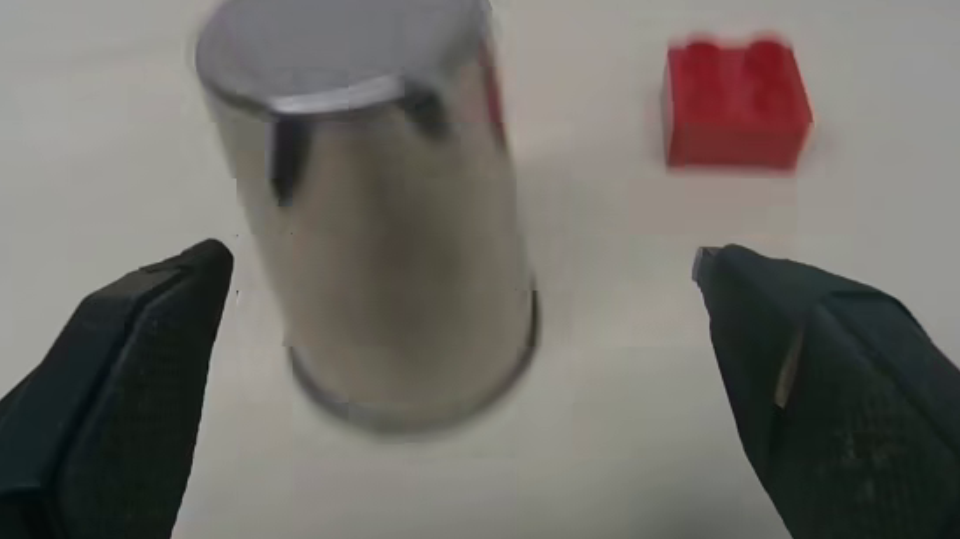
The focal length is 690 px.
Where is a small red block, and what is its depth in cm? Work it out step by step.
Position in the image: (738, 102)
Endpoints: (664, 104), (808, 104)
Size in the image = 808 - 664 = 144 px
True size ≈ 3.5 cm
Depth = focal length × true size / size in the image = 690 × 3.5 / 144 = 16.8 cm
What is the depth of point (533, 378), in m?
0.149
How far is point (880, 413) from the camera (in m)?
0.062
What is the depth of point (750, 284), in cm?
8.2
